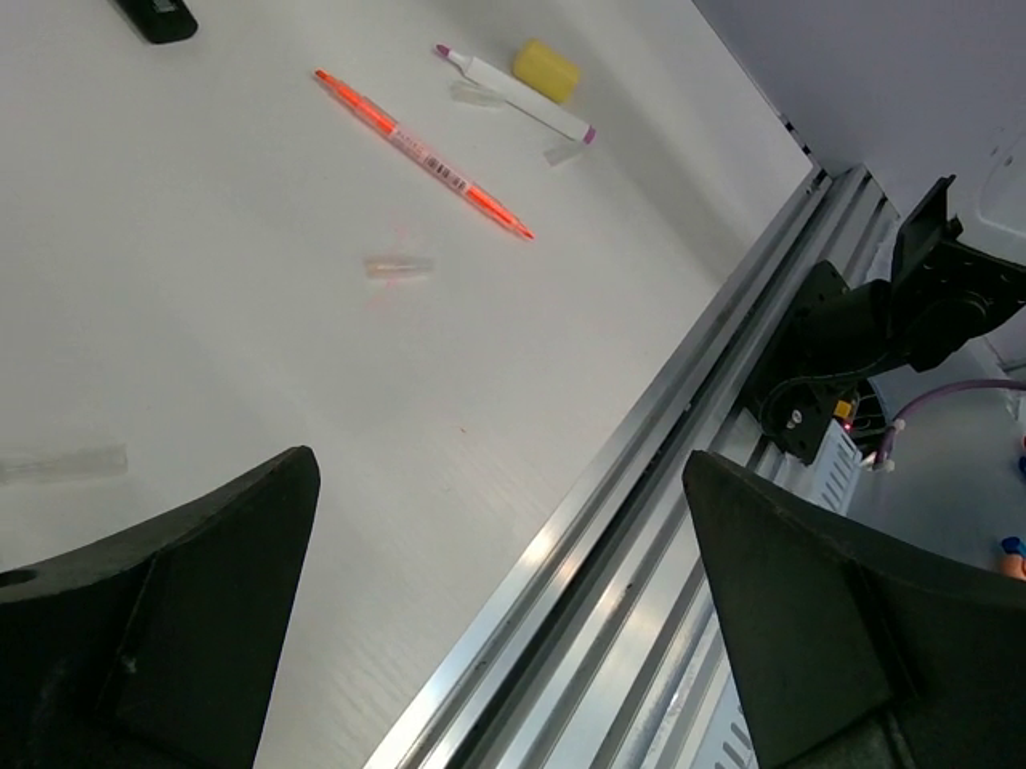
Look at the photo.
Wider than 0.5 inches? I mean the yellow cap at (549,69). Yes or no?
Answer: yes
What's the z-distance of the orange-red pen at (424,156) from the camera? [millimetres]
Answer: 326 millimetres
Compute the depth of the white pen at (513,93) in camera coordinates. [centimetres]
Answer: 38.1 centimetres
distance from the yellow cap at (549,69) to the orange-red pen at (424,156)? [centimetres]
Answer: 12.3 centimetres
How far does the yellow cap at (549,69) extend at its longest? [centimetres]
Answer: 4.1 centimetres
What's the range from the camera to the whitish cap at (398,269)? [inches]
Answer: 11.8 inches
